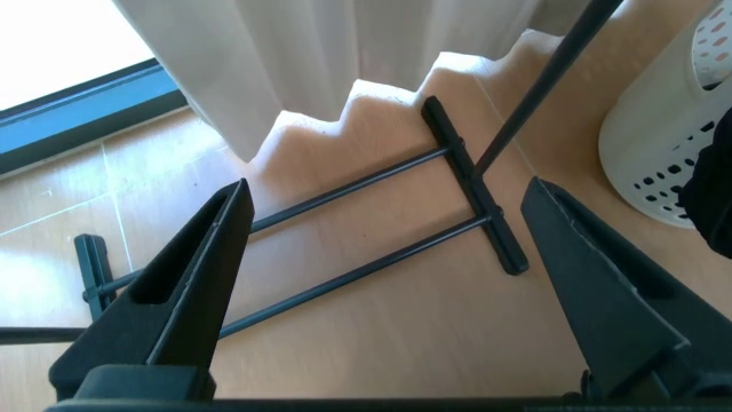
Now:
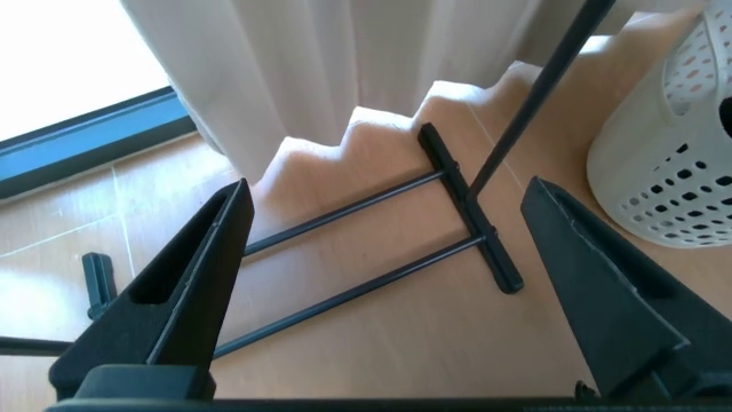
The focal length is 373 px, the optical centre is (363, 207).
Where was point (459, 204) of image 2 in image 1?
[463, 182]
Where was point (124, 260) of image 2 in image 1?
[117, 241]
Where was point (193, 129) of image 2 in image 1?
[185, 104]
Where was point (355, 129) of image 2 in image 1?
[355, 103]
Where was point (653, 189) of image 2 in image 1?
[670, 169]
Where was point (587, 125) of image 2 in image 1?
[600, 98]
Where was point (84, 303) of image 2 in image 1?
[78, 286]
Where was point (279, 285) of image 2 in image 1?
[278, 267]
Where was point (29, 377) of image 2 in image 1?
[27, 358]
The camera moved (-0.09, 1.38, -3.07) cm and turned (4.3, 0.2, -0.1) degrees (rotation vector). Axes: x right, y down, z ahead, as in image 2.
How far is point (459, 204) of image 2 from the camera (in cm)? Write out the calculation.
Same point in image 1: (463, 182)
Lens distortion: small
With the camera's turn undone = (463, 182) rotated by (-4.3, -0.2, 0.1) degrees = (461, 210)
Shift in y = 210 - 204 = 6 px, too small to triangulate
Estimated depth ~ 80.3 cm
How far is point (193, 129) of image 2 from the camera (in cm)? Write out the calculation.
Same point in image 1: (185, 104)
Lens distortion: small
With the camera's turn undone = (185, 104) rotated by (-4.3, -0.2, 0.1) degrees = (187, 133)
Shift in x = 187 - 193 = -6 px, too small to triangulate
Estimated depth ~ 86.1 cm
